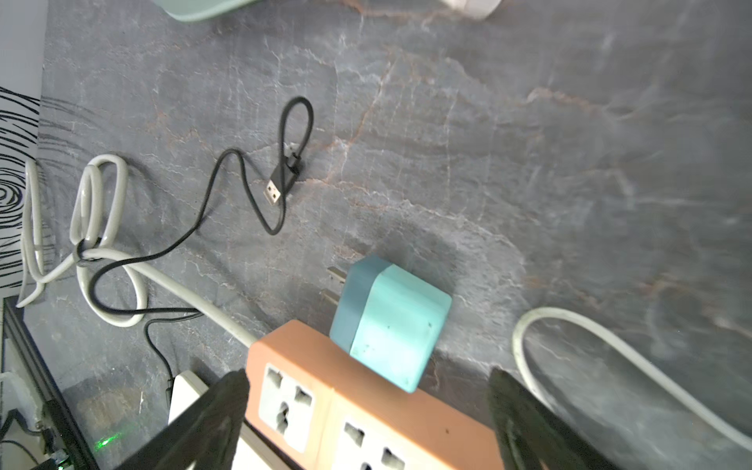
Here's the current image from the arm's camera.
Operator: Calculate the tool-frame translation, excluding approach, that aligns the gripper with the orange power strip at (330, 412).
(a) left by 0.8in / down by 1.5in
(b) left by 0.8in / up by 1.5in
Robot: a
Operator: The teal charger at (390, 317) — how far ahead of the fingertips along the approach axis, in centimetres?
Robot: 2.3cm
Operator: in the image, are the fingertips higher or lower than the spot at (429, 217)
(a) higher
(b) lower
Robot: b
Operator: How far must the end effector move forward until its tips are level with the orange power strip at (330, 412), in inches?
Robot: 0.5in
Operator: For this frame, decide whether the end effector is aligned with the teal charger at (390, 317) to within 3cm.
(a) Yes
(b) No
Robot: a
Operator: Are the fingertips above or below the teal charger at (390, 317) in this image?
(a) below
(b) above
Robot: a
